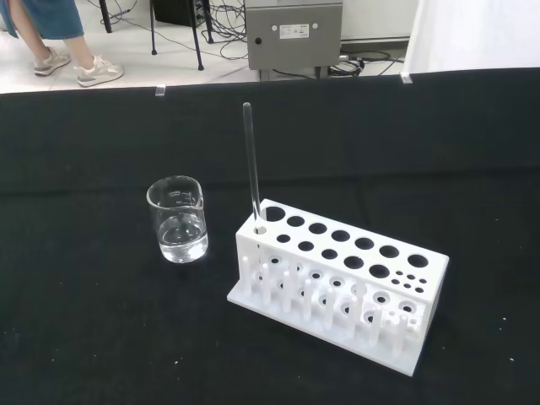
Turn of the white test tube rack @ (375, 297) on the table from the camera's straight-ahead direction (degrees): 61
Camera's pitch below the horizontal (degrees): 40
